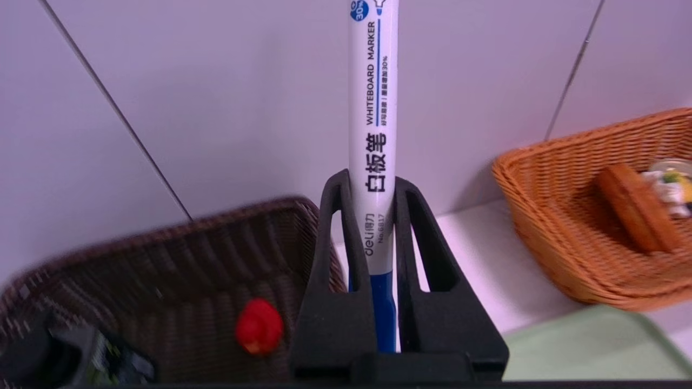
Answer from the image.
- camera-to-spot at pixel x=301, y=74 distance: 27.4 centimetres.
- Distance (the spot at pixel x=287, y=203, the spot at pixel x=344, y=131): 9.5 centimetres.
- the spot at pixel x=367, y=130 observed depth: 11.4 centimetres.
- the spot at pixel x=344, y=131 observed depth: 32.5 centimetres.
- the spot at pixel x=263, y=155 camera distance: 32.1 centimetres.
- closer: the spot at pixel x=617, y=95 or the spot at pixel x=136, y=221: The spot at pixel x=136, y=221.
